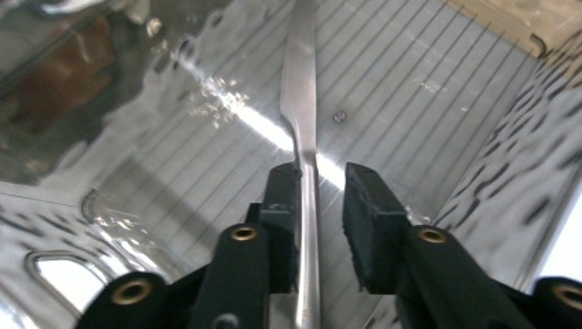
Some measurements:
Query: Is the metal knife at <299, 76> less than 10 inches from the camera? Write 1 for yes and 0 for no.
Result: 1
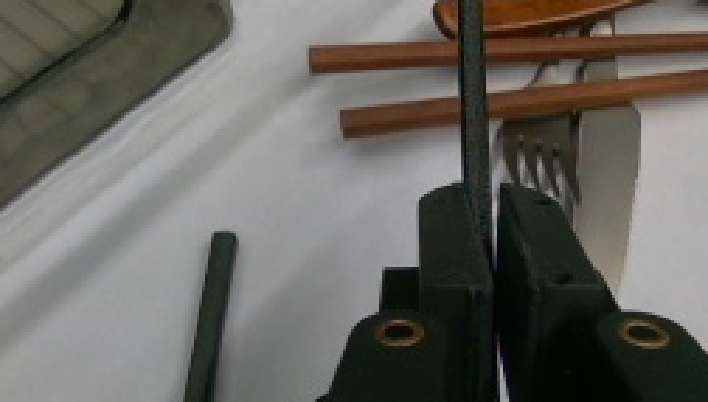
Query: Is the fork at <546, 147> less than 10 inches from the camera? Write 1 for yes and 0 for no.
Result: 1
